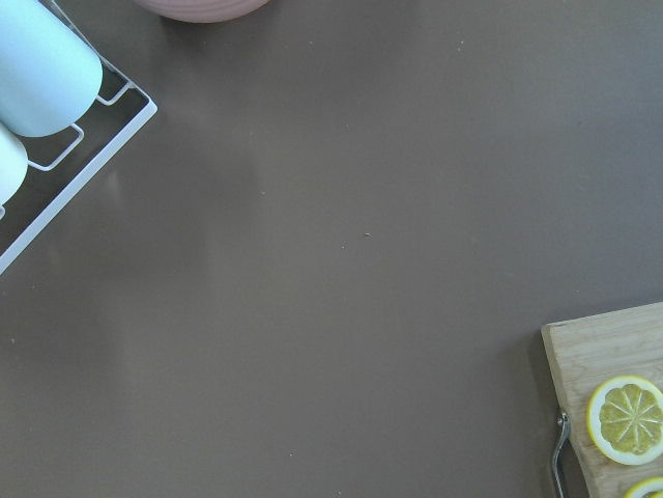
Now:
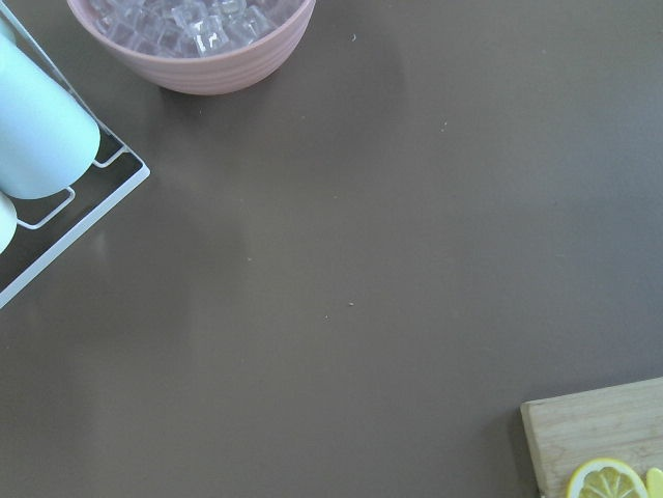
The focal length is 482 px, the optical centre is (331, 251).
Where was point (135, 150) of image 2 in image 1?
[140, 86]
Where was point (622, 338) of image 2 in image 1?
[647, 258]
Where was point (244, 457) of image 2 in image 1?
[268, 384]
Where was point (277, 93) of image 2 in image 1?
[282, 18]
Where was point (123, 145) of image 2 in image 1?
[128, 81]
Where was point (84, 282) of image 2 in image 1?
[100, 222]
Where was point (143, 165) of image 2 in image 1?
[149, 101]
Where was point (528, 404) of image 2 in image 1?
[549, 325]
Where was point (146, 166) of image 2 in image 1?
[153, 102]
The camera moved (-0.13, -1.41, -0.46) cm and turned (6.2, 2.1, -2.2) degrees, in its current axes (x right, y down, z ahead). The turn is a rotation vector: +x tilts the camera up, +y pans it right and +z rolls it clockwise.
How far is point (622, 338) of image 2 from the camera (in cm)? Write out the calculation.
Same point in image 1: (647, 258)
Lens distortion: small
With the camera's turn undone = (647, 258) rotated by (-6.2, -2.1, 2.2) degrees = (623, 321)
Shift in y = 321 − 338 = -17 px
Pixels from centre = 321 − 251 = 70 px
Depth = (focal length × move down − pixels from centre × move ahead) ÷ shift = (482 × (-1.41) − 70 × (-0.46)) ÷ (-17) = (-679.62 − (-32.2)) ÷ (-17) = -647.42 ÷ (-17) = 38.1 cm
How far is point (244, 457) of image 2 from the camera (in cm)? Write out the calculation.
Same point in image 1: (268, 384)
Lens distortion: small
With the camera's turn undone = (268, 384) rotated by (-6.2, -2.1, 2.2) degrees = (241, 440)
Shift in y = 440 − 457 = -17 px
Pixels from centre = 440 − 251 = 189 px
Depth = (focal length × move down − pixels from centre × move ahead) ÷ shift = (482 × (-1.41) − 189 × (-0.46)) ÷ (-17) = (-679.62 − (-86.94)) ÷ (-17) = -592.68 ÷ (-17) = 34.9 cm
